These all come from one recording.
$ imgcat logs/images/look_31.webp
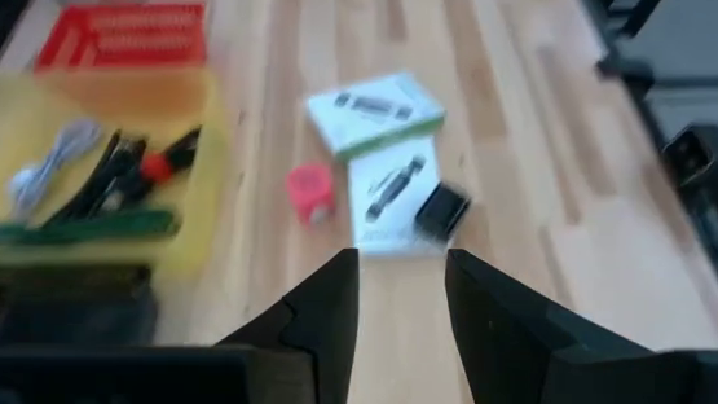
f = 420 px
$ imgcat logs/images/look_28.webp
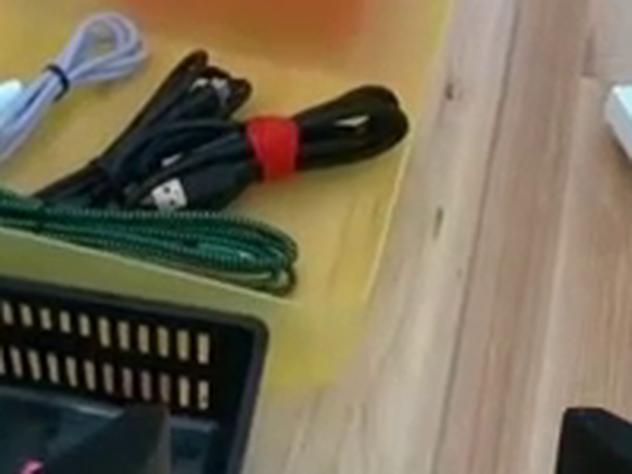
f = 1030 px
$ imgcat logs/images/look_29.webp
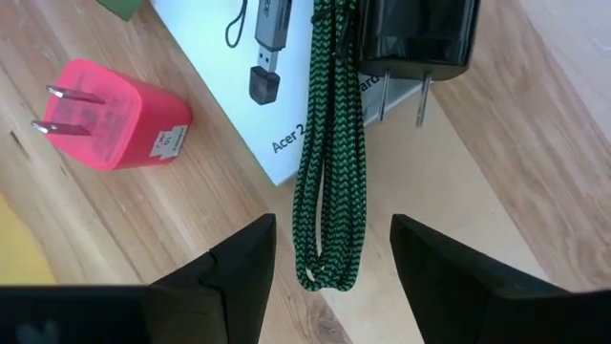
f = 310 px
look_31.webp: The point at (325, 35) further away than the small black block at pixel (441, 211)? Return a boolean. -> True
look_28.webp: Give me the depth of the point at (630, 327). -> 41 cm
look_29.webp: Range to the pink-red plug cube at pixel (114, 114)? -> 11 cm
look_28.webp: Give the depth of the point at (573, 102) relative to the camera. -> 48 cm
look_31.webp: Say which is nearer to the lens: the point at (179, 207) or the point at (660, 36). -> The point at (179, 207)
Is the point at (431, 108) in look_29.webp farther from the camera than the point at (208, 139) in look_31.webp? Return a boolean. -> False
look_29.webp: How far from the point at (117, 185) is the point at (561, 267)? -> 20 cm
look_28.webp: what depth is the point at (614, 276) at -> 42 cm
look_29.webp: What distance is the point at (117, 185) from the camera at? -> 15 cm
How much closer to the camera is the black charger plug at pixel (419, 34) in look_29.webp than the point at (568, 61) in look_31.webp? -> 40 cm
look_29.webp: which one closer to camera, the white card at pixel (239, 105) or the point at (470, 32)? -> The point at (470, 32)
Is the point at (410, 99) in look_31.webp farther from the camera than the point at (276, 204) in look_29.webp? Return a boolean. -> True
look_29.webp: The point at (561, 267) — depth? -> 13 cm
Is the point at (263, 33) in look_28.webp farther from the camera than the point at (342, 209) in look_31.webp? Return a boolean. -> True
